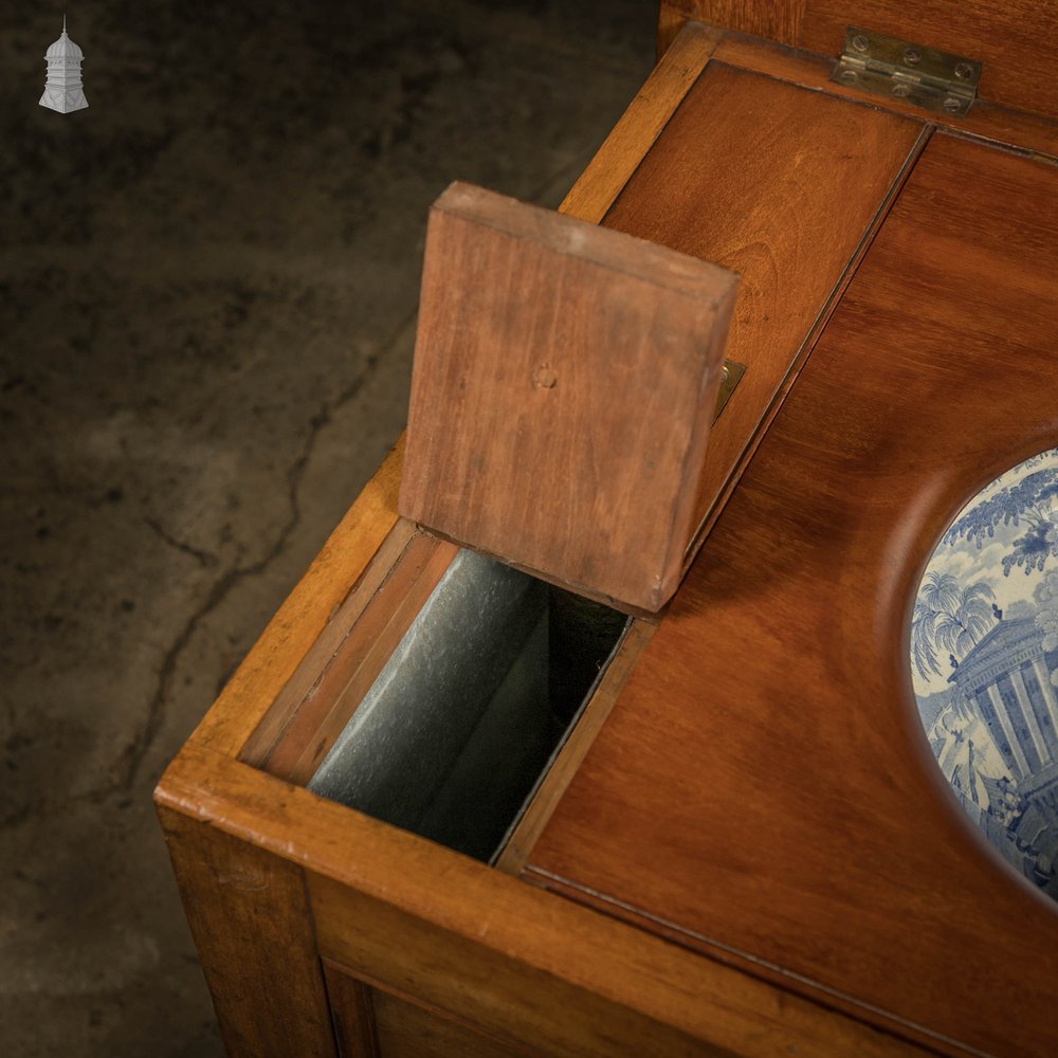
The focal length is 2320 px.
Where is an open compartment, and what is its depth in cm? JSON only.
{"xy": [440, 694], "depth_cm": 115.0}
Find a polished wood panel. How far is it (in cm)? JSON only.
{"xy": [765, 221], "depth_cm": 119.5}
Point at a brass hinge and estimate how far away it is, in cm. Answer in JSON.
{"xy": [908, 72], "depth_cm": 125.3}
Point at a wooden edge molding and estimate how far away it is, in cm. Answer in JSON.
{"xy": [807, 349], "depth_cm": 114.3}
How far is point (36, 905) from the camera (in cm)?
157.3
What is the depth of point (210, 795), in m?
0.987
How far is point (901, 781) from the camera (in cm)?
100.1
